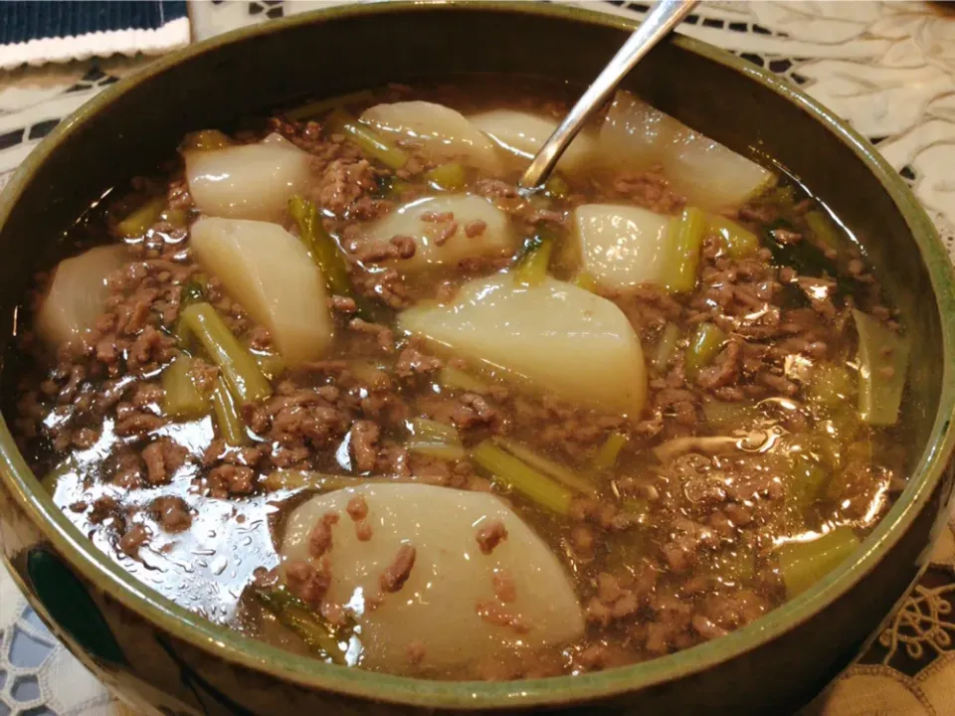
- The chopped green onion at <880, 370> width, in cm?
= 1.1
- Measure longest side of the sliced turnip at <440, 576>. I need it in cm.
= 6.3
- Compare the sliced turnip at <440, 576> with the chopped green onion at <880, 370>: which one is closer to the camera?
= sliced turnip
